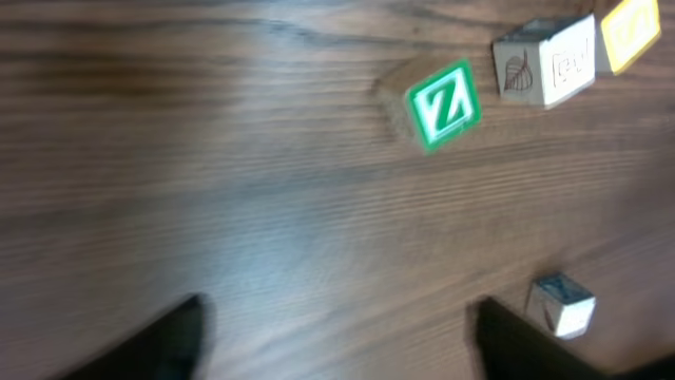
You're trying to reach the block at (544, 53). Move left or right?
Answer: Right.
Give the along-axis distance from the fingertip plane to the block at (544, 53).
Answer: About 3.7 inches along the axis.
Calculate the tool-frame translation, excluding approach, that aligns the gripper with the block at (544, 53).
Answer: Move 3.7 inches to the right and 2.4 inches up.
